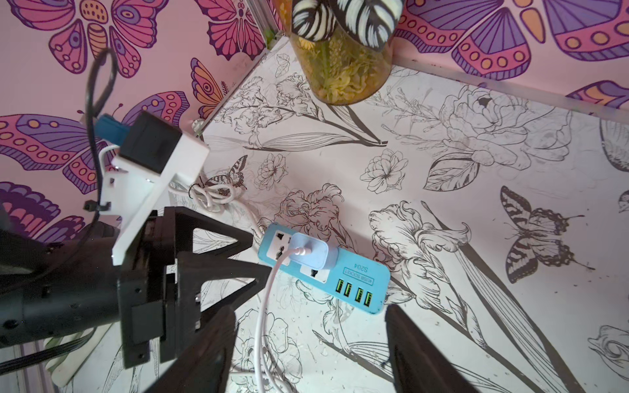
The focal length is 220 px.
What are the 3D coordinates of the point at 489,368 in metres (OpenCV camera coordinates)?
(0.166, 0.150, 0.203)

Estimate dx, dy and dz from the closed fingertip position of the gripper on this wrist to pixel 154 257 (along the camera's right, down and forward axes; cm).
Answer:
(-10.8, -0.9, 5.9)

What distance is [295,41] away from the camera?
12.08 inches

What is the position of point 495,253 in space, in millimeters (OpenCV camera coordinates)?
(197, 59, 233)

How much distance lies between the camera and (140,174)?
5.49 inches

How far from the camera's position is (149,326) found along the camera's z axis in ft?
0.450

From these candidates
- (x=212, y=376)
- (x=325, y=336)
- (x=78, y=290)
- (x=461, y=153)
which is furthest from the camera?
(x=461, y=153)

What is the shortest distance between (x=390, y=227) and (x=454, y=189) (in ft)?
0.288

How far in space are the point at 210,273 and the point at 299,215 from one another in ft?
0.590

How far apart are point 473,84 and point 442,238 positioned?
218 mm

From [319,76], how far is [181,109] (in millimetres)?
337

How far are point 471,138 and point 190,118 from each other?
545mm

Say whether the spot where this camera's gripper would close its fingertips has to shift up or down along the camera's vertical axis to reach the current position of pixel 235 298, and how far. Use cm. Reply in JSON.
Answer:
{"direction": "down", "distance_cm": 2.8}

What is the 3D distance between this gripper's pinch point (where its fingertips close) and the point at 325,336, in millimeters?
189

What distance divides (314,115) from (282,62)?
0.167m

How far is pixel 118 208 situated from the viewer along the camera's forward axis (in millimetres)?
148

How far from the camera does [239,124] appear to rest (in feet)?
1.417

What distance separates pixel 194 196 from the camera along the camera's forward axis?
36.4cm

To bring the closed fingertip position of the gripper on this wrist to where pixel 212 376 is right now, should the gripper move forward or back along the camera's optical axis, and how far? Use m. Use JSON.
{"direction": "back", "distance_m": 0.017}

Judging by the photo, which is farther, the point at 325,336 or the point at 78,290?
the point at 325,336

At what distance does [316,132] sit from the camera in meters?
0.367

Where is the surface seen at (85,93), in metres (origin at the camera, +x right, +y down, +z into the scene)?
(-0.373, -0.154, 0.368)

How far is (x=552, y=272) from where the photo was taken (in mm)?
213

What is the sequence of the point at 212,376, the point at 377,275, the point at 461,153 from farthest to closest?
the point at 461,153
the point at 377,275
the point at 212,376

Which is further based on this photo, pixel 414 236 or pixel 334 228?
pixel 334 228

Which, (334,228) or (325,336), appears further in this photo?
(334,228)

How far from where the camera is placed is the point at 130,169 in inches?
5.41
